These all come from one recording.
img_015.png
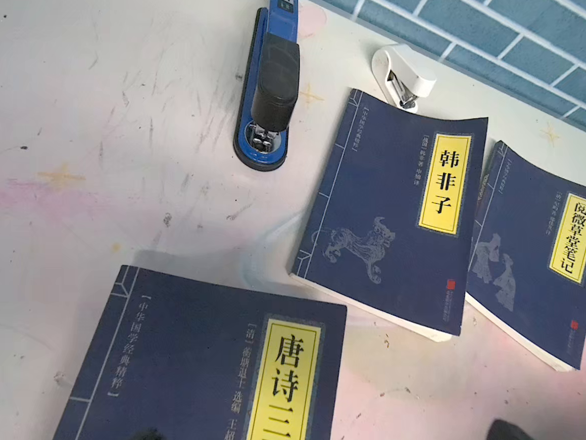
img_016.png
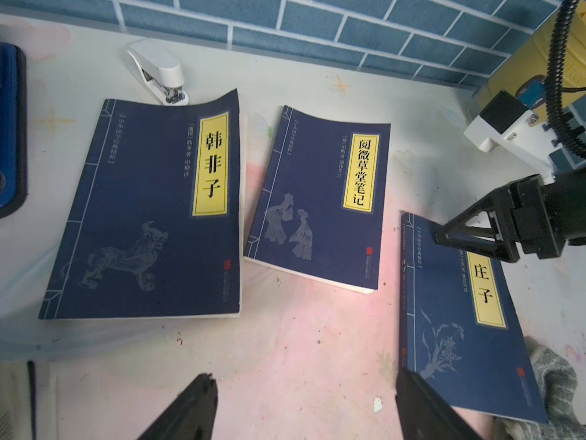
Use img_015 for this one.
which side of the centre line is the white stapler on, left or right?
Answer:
right
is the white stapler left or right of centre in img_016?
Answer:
left
